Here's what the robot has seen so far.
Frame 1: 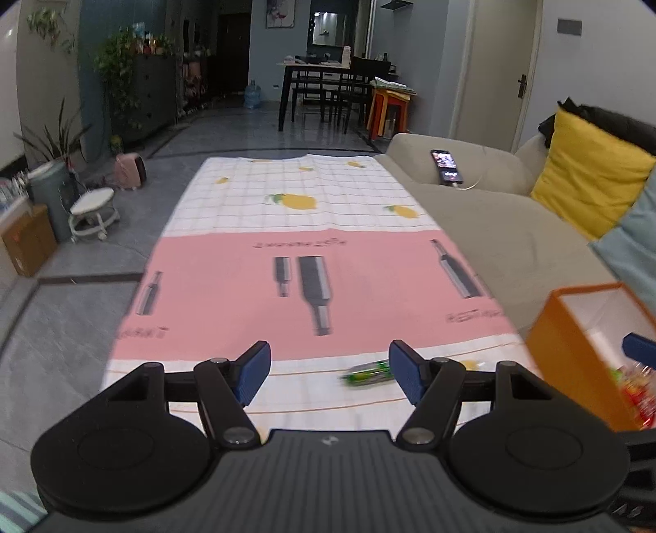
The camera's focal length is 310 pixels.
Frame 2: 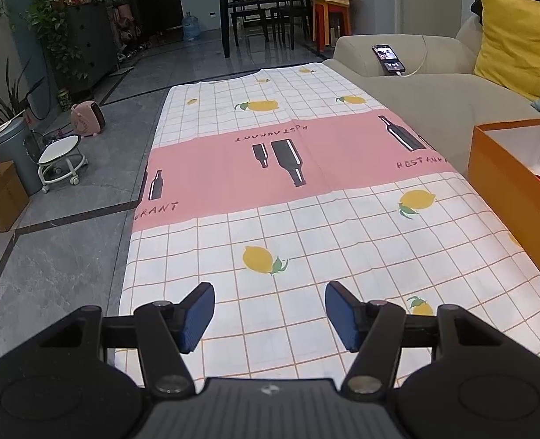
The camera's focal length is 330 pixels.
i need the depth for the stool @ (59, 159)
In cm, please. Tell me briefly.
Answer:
From the lens, the stool @ (59, 159) is about 137.7 centimetres away.
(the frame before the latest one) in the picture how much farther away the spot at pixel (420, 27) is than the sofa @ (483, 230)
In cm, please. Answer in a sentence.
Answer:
From the camera, the spot at pixel (420, 27) is more distant than the sofa @ (483, 230) by 138.2 centimetres.
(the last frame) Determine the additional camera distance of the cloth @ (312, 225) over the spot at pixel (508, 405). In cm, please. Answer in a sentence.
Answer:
Behind the spot at pixel (508, 405), at a greater camera distance, sits the cloth @ (312, 225), by 43.8 centimetres.
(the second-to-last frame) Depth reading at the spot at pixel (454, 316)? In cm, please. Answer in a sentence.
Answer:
The estimated depth of the spot at pixel (454, 316) from the camera is 43.9 centimetres.
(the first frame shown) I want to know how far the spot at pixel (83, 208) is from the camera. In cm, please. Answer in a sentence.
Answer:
The estimated depth of the spot at pixel (83, 208) from the camera is 109.0 centimetres.
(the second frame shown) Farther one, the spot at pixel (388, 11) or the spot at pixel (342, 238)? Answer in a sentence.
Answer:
In terms of distance to the camera, between the spot at pixel (388, 11) and the spot at pixel (342, 238) the larger belongs to the spot at pixel (388, 11).
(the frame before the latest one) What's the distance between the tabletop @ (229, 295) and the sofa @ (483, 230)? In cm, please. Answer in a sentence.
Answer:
The sofa @ (483, 230) lies at a distance from the tabletop @ (229, 295) of about 59.4 centimetres.
